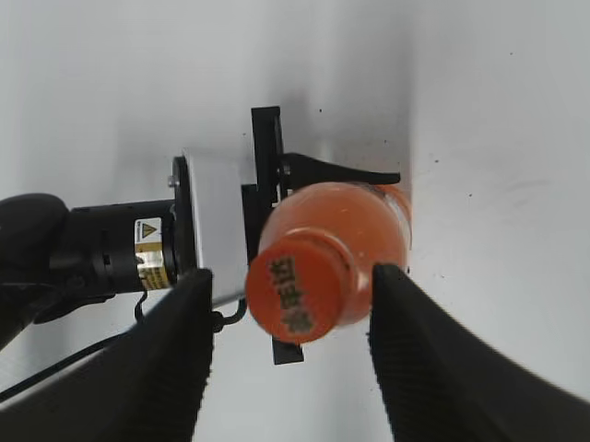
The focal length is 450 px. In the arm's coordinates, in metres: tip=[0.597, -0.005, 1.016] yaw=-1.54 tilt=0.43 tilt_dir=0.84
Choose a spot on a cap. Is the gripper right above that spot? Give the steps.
Cap: pixel (300, 296)
Spot straight below the gripper: (293, 298)
Gap right in the image ~ 0.002 m
Gap up in the image ~ 0.001 m
Image right, in the arm's axes = (cos(yaw), sin(yaw)) = (cos(-1.54), sin(-1.54)) = (0.031, -1.000)
Image up, in the arm's axes = (-sin(yaw), cos(yaw)) = (1.000, 0.031)
Move = gap right * image right + gap up * image up = 0.002 * (0.031, -1.000) + 0.001 * (1.000, 0.031) = (0.001, -0.002) m
Goal = tip + move = (0.597, -0.005) + (0.001, -0.002) = (0.598, -0.007) m
Distance to move = sqrt(0.001**2 + (-0.002)**2) = 0.002 m
Lined up (within 0.02 m)? 0.002 < 0.02, so yes
